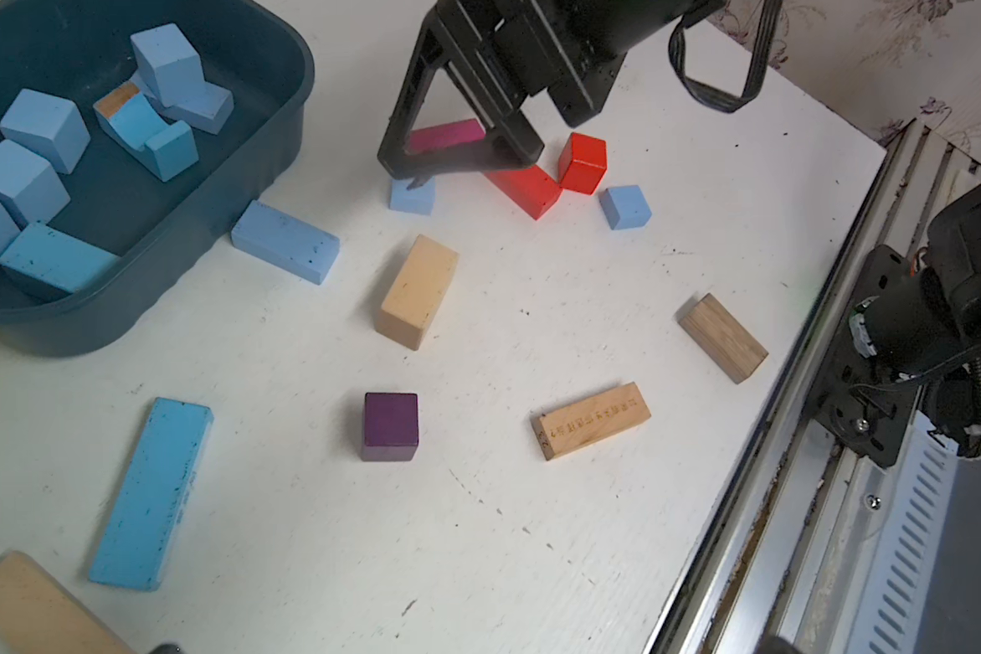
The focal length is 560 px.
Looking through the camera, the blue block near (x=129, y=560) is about 10.5 inches away.
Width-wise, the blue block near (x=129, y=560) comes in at 1.3 inches.
